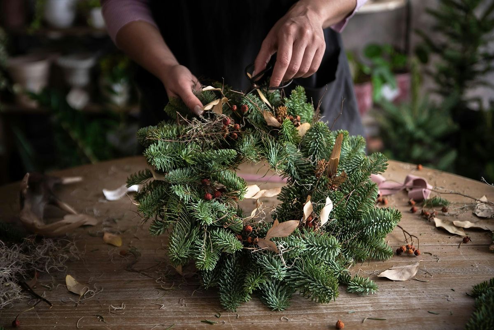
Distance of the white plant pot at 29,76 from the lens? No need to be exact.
209 centimeters.

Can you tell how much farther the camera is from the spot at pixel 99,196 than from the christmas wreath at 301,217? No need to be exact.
21 centimeters.

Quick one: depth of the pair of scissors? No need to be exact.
104 centimeters.

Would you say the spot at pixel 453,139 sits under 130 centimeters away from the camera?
Nope.

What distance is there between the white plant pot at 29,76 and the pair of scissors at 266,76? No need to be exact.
129 centimeters.

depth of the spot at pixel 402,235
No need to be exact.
103 centimeters.

